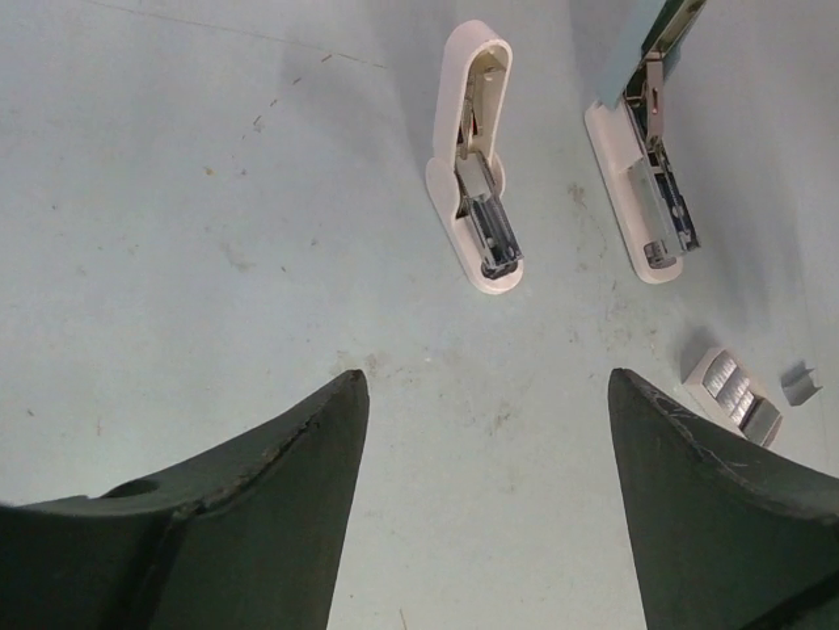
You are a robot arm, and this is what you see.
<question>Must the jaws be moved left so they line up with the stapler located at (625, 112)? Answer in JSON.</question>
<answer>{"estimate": false}</answer>
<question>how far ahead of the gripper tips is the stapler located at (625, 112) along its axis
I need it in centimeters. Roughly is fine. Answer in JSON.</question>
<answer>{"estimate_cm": 18}</answer>
